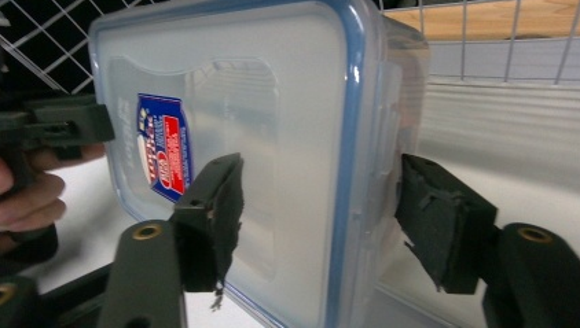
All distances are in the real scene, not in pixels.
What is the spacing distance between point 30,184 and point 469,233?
0.275 meters

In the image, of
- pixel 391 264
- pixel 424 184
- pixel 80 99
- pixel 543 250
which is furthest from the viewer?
pixel 80 99

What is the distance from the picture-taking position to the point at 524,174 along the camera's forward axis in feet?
0.520

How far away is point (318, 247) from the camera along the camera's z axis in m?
0.090

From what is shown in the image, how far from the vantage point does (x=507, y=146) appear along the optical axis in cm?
17.2

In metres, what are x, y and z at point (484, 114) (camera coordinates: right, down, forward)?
(0.125, -0.032, 0.191)

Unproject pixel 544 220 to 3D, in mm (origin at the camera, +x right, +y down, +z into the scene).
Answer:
(121, 27, 141)

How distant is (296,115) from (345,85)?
1.8 centimetres

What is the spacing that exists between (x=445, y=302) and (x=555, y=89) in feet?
0.494

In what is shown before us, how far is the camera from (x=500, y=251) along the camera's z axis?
6.7 cm

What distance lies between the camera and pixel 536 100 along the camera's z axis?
183 millimetres

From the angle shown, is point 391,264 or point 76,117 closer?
point 391,264

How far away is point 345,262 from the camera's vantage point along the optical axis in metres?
0.083

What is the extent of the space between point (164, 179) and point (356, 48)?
0.145m

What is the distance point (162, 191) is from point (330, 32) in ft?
0.482

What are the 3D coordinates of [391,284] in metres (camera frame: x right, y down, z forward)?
(0.054, 0.064, 0.159)

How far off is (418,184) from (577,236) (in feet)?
0.341

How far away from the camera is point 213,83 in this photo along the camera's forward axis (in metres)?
0.112

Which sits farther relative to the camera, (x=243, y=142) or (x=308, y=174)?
(x=243, y=142)

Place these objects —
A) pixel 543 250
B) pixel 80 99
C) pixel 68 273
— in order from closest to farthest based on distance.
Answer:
pixel 543 250
pixel 80 99
pixel 68 273

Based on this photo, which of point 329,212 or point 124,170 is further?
point 124,170

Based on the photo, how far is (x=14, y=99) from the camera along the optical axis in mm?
215

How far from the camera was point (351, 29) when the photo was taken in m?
0.068
